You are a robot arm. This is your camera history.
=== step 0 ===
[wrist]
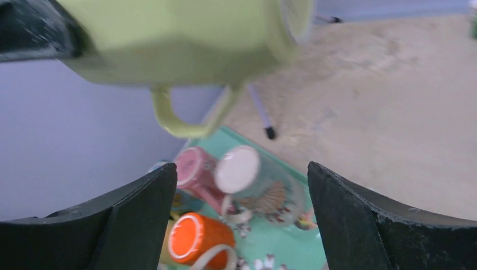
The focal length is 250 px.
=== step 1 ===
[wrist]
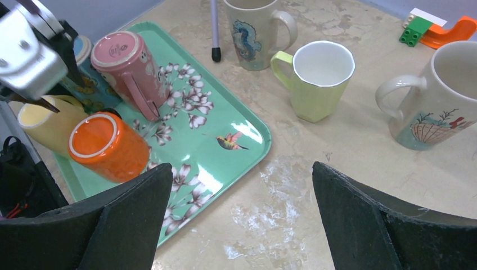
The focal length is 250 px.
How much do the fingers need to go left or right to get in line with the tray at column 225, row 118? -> left by 1.1 inches
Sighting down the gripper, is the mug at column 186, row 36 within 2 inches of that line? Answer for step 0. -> no
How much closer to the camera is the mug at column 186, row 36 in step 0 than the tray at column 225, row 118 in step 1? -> 13.6 inches
